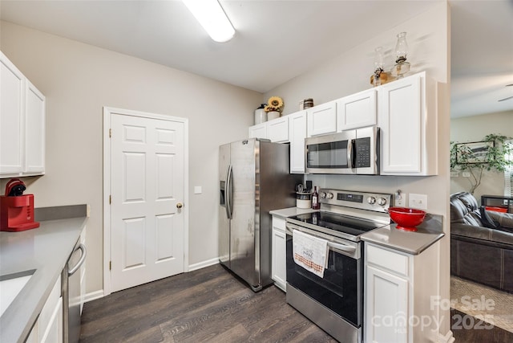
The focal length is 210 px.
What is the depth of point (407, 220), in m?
1.70
